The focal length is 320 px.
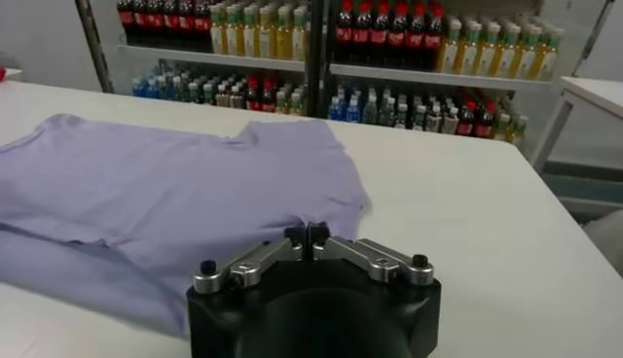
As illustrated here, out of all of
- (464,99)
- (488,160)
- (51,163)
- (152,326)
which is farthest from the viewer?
(464,99)

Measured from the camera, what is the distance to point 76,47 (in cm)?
215.8

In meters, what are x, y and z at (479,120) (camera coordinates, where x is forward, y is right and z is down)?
(1.383, 0.708, -0.270)

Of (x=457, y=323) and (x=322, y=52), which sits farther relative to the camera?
(x=322, y=52)

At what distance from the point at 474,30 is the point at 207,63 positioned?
1.265 meters

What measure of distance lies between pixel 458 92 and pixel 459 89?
0.017 m

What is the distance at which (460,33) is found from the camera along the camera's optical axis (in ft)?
4.177

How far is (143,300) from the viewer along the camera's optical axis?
0.949 ft

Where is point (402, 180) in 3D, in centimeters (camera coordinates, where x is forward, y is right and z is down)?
(48.8, 13.2, -0.4)

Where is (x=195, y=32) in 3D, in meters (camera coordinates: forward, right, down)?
(1.405, -0.525, -0.657)

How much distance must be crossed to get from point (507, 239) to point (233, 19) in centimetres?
136.5

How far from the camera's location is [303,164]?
1.652ft

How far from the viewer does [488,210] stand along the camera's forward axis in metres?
0.434

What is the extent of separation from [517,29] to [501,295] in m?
1.275

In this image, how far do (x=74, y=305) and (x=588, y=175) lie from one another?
274.9 cm

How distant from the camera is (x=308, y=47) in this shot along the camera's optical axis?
1281 mm

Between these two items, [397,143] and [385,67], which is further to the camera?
[385,67]

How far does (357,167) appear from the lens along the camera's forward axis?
0.511 meters

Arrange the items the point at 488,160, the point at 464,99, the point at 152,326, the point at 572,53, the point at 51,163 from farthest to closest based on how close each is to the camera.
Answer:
1. the point at 464,99
2. the point at 572,53
3. the point at 488,160
4. the point at 51,163
5. the point at 152,326

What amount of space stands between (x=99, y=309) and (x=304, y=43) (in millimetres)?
1296

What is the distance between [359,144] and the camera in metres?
0.577

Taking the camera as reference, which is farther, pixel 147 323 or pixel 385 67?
pixel 385 67

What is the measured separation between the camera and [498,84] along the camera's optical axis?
1.293 m
